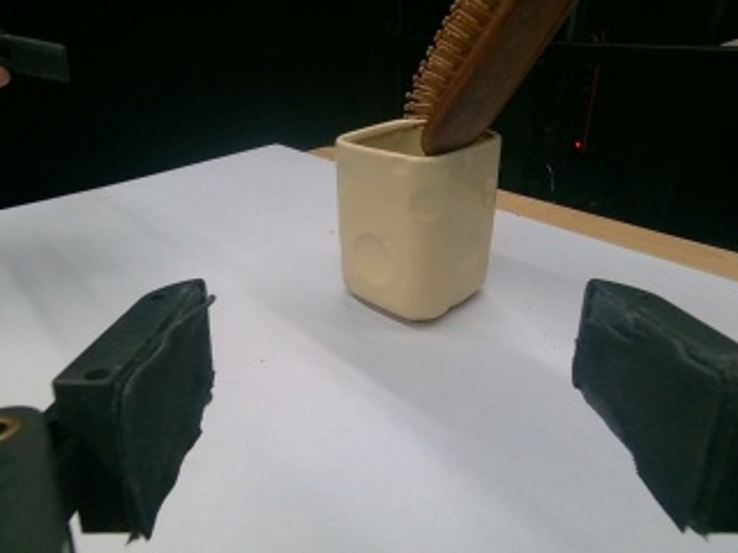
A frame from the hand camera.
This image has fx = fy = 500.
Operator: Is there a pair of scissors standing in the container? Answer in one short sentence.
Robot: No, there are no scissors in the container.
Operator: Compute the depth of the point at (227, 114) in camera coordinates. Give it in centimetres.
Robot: 89 centimetres
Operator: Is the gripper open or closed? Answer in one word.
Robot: Open
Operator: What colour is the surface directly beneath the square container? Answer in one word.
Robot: White
